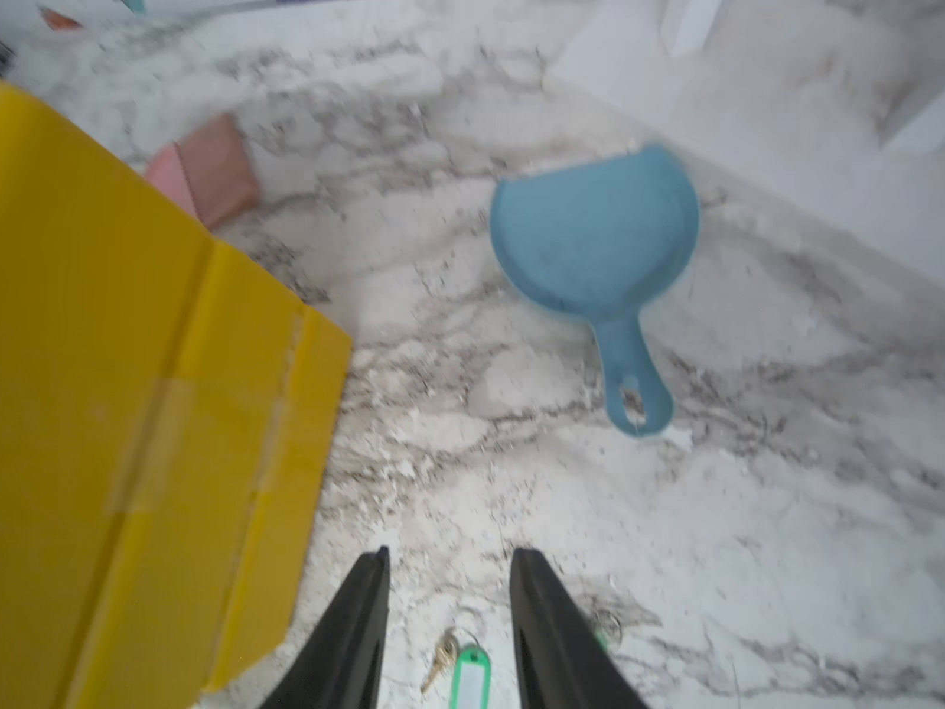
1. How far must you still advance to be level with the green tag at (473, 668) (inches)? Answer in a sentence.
Along the gripper's pointing direction, the green tag at (473, 668) lies ahead of the fingertips by 2.9 in.
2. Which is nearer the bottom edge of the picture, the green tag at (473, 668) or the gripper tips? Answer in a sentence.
The green tag at (473, 668) is nearer the bottom of the picture than the gripper tips.
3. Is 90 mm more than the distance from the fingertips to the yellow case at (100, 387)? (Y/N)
N
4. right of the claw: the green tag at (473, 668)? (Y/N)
Y
